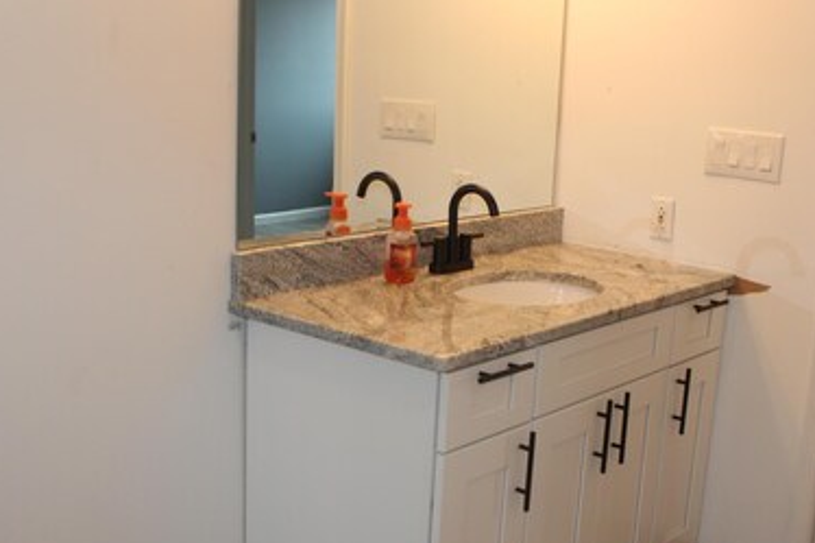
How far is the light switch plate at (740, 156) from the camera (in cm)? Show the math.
Endpoints: (706, 150), (782, 159)
Physical span ≈ 19.2 cm
Span in the image = √((782 - 706)² + (159 - 150)²) = 77 px
Focal length ≈ 1130 px
Depth = focal length · physical span / span in the image = 1130 · 19.2 / 77 = 281.8 cm
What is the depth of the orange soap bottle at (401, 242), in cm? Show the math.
Endpoints: (408, 202), (398, 285)
Physical span ≈ 18.8 cm
Span in the image = √((408 - 398)² + (285 - 202)²) = 84 px
Depth = focal length · physical span / span in the image = 1130 · 18.8 / 84 = 252.9 cm
